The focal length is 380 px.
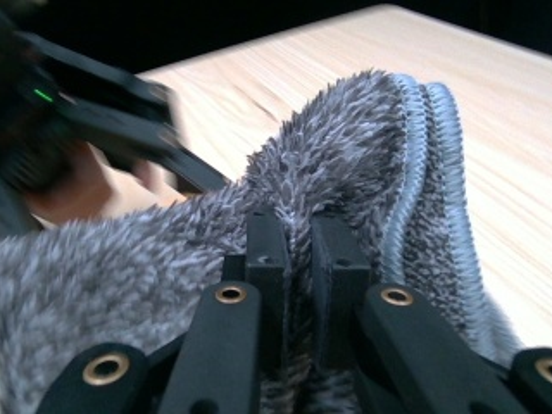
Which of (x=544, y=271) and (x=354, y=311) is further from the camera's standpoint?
(x=544, y=271)

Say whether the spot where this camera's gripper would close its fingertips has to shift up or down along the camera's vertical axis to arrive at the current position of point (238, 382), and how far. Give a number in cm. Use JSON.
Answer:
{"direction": "down", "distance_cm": 1.7}

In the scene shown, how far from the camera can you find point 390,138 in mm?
93

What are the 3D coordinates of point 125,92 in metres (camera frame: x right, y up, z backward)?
(-0.065, 0.049, -0.157)

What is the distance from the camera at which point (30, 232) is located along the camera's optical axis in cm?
12.9

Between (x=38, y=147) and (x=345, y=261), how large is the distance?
0.144 meters

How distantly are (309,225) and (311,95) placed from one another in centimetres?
35.6

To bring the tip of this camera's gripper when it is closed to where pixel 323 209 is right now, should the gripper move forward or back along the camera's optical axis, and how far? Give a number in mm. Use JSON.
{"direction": "back", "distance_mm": 18}

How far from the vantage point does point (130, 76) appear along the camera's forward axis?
160 millimetres

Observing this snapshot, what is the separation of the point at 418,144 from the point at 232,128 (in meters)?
0.309

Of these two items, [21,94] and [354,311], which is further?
[21,94]

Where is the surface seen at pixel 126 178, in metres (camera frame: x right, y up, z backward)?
(-0.135, 0.026, -0.332)

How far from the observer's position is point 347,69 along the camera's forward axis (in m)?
0.466

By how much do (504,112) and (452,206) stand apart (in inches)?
13.66

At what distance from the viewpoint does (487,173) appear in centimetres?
31.5

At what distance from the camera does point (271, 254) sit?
7.7 centimetres

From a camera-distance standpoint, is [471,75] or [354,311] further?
[471,75]

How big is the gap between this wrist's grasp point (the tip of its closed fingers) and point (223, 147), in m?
0.262

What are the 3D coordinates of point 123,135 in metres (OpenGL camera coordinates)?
(-0.062, 0.029, -0.149)

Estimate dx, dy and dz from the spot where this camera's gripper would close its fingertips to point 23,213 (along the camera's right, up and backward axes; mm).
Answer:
(-96, 4, -20)

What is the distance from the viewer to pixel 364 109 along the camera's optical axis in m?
0.093

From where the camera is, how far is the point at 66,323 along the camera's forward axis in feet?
0.336

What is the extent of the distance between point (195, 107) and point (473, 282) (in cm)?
37.6

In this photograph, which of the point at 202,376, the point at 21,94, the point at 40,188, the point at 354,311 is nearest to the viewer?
the point at 202,376

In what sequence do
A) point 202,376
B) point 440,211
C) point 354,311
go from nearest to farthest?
point 202,376
point 354,311
point 440,211

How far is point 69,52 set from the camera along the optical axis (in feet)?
0.518

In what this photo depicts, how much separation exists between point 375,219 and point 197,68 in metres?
0.461
